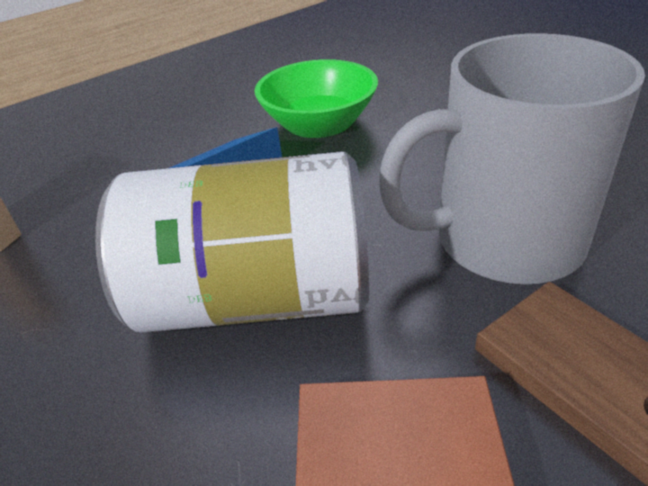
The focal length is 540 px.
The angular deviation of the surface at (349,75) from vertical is 28 degrees.
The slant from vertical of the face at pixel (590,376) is 90 degrees.
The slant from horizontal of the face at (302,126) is 56 degrees.
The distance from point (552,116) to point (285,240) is 0.115 m.
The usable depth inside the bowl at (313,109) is 0.022 m.
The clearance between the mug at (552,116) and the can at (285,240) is 0.011 m.
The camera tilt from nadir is 50 degrees.
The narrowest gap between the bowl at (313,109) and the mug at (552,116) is 0.097 m.
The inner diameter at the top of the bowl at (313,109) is 0.083 m.
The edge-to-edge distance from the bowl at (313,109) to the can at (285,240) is 0.101 m.
